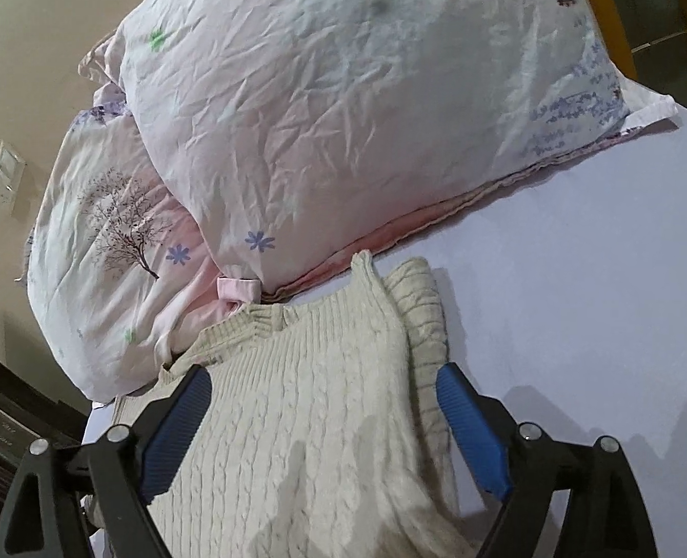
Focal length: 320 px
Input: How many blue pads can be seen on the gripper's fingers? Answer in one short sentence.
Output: There are two blue pads, one on each finger.
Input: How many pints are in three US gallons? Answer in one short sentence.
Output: There are 24 pints in three US gallons.
Input: Which is nearer to us in this shot, the pink floral pillow near (326, 105) or the pale lilac bedsheet near (583, 269)?
Output: the pale lilac bedsheet
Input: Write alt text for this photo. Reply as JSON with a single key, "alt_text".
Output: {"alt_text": "A robot gripper reaching toward a cream cable-knit garment on a bed, with floral pillows behind it"}
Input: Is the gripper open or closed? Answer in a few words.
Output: It is open.
